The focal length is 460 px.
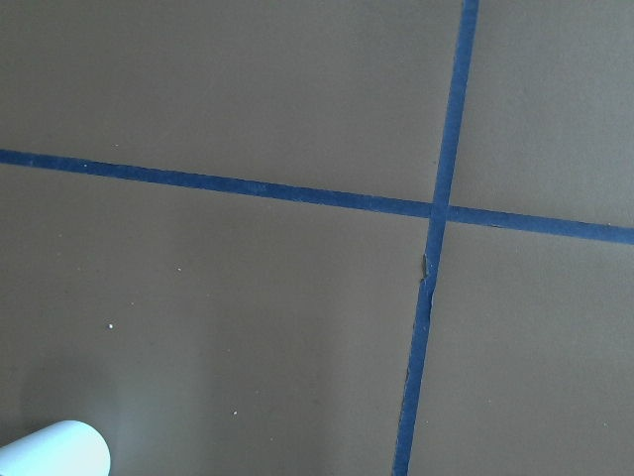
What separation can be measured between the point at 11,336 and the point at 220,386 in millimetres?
162

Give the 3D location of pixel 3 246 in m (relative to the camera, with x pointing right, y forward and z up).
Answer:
(-0.231, 0.334, -0.007)

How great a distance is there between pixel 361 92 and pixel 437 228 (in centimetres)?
10.3

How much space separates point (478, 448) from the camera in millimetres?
307

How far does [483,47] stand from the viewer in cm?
29.4

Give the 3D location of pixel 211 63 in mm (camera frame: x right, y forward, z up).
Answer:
(-73, 312, 118)

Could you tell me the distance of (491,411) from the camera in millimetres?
305

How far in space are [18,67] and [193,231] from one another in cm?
17.4

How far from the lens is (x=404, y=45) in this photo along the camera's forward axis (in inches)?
11.75

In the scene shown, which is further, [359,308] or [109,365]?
[109,365]

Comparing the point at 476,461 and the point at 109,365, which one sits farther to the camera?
the point at 109,365

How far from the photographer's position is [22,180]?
33.0cm

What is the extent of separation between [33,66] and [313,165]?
0.21 m

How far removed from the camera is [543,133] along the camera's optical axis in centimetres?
29.3

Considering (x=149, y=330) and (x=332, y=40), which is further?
(x=149, y=330)

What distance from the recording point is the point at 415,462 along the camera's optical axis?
31.2cm

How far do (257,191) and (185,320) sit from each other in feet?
0.34

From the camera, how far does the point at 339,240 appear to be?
0.31 m

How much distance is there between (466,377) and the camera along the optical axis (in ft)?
1.00

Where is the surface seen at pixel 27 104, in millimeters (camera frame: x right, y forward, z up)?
(-209, 327, 95)

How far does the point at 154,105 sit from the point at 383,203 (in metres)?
0.17
